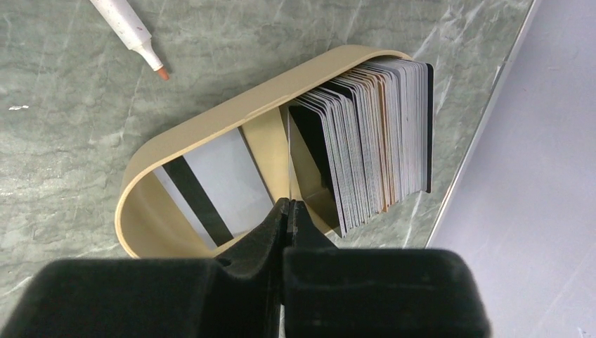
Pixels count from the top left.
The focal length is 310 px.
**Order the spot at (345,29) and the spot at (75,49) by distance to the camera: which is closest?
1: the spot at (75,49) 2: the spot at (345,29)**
1: the spot at (75,49)

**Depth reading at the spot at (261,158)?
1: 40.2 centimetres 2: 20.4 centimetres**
2: 20.4 centimetres

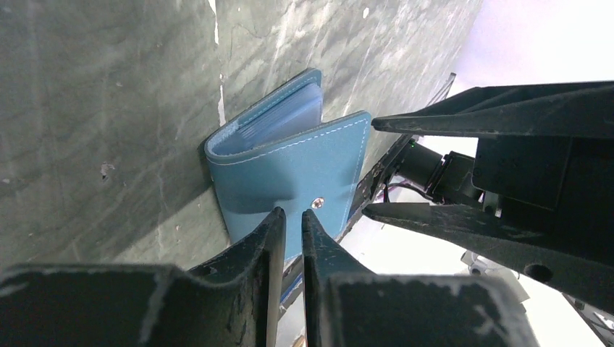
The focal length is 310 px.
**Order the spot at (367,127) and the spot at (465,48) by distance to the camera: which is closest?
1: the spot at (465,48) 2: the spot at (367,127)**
2: the spot at (367,127)

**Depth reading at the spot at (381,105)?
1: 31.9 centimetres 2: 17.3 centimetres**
1: 31.9 centimetres

